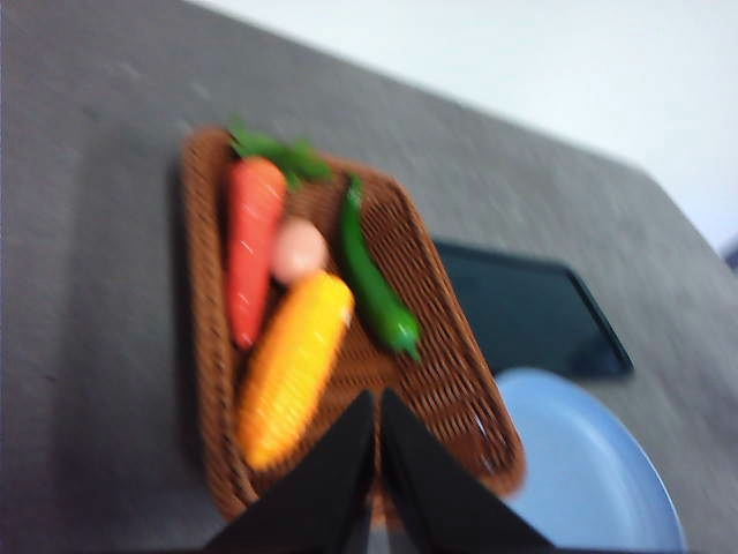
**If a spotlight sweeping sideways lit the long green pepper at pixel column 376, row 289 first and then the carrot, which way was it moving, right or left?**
left

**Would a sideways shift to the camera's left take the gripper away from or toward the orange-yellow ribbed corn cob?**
toward

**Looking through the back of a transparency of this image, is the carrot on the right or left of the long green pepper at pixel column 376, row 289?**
right

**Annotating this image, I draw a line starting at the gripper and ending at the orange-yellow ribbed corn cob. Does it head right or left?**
left

